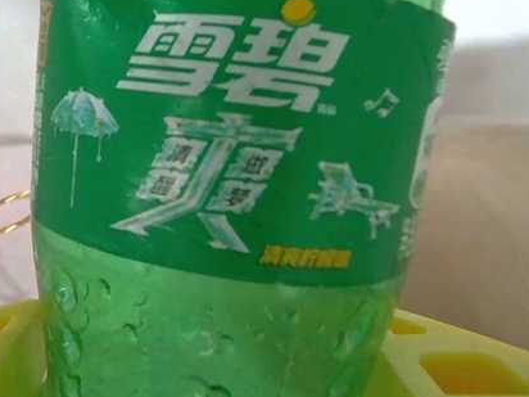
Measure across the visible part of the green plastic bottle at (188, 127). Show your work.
Real size ~ 5.6 cm
Opposite edges: (36, 121), (431, 137)
Apparent size = sqrt((431 - 36)**2 + (137 - 121)**2) = 395 px
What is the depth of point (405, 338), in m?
0.07
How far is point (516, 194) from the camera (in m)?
0.34
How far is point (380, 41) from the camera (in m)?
0.06
